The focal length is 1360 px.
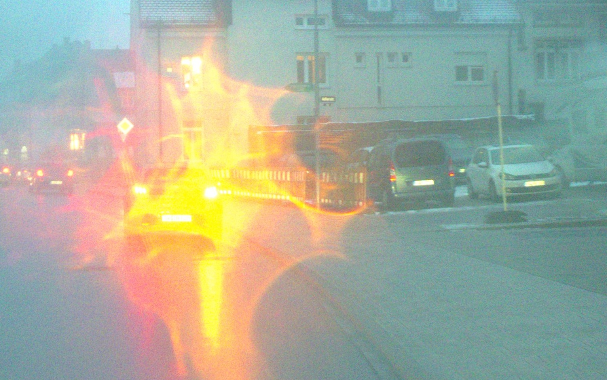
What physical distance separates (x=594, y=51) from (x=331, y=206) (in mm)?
28645

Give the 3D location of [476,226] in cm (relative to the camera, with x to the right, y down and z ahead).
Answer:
(321, 67, 2516)

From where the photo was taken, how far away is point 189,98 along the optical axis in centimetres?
5543

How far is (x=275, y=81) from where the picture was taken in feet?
182

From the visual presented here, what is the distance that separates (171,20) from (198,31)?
3.84ft

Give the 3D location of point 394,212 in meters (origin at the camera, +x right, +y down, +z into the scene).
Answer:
(2.17, 0.55, 32.41)

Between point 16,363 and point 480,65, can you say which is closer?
point 16,363

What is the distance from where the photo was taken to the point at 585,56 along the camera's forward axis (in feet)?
196

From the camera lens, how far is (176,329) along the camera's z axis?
2316cm

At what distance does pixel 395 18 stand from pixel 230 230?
112 ft

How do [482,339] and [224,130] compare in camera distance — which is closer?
[482,339]

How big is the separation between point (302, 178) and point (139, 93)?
2737cm

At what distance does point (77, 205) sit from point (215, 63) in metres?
9.34

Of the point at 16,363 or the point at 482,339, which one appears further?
the point at 482,339

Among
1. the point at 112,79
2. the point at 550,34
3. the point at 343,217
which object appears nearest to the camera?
the point at 343,217

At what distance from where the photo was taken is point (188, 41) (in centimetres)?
5536

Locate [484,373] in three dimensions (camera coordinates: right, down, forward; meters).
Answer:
(1.23, 1.24, 9.23)

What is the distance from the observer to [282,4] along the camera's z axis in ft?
182

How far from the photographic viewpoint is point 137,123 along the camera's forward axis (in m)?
65.0

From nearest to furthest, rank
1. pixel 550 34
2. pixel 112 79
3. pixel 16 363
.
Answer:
1. pixel 16 363
2. pixel 550 34
3. pixel 112 79

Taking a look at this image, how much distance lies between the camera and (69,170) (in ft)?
195

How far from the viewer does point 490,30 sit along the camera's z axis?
57.3 metres

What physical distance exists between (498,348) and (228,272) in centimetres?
1341
